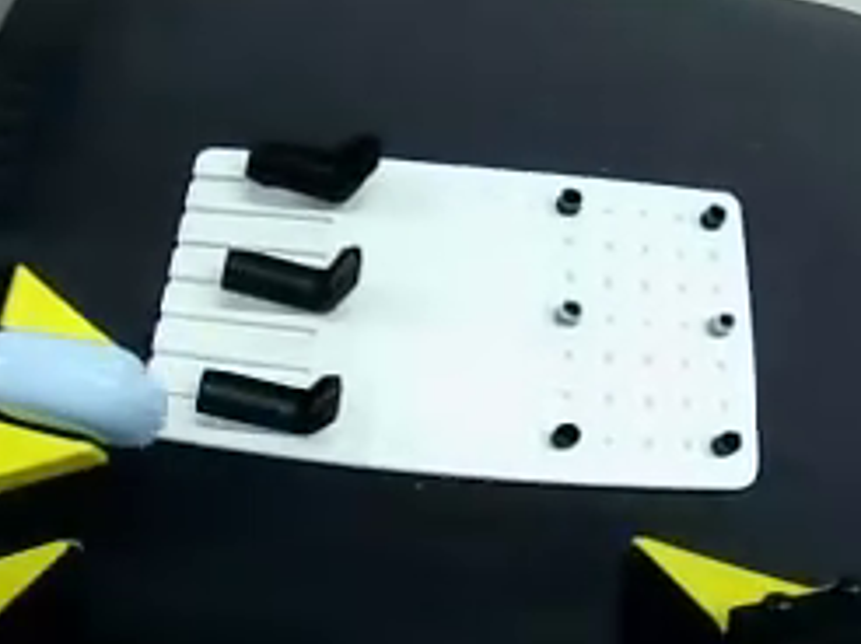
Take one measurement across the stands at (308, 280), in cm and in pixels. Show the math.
Actual size ≈ 6.4 cm
Edge pixels: (222, 283), (358, 279)
Size in the image = √((358 − 222)² + (283 − 279)²) = 136 px
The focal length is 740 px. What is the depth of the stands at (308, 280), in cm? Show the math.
Depth = focal length × actual size ÷ size in the image = 740 × 6.4 ÷ 136 = 34.8 cm
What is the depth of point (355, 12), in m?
0.436
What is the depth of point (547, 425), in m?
0.331
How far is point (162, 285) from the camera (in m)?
0.369
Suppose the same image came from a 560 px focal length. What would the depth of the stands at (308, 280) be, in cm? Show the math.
Depth = focal length × actual size ÷ size in the image = 560 × 6.4 ÷ 136 = 26.4 cm
